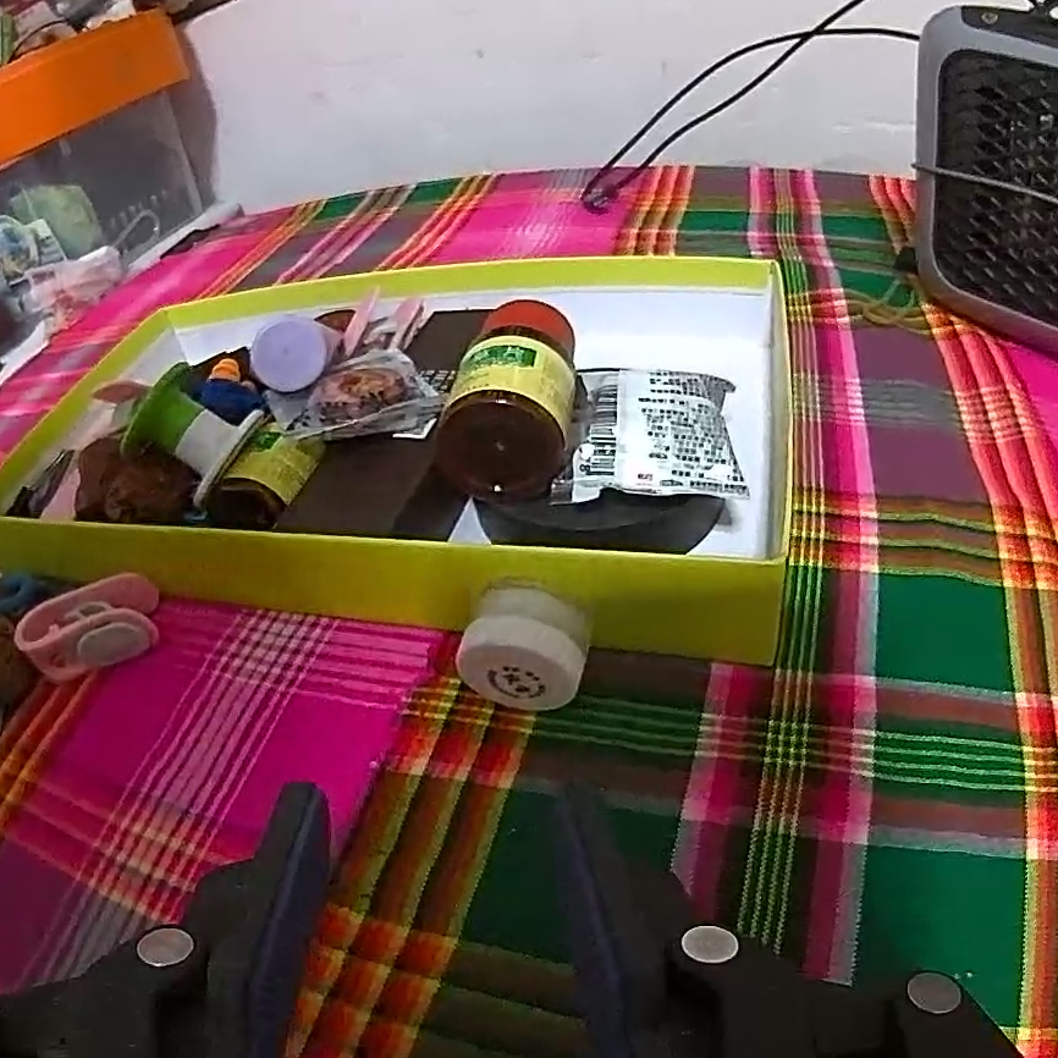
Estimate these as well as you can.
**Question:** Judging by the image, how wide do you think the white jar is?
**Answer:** 27 mm

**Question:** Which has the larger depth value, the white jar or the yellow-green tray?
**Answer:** The yellow-green tray

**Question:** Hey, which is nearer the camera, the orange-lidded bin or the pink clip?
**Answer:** The pink clip

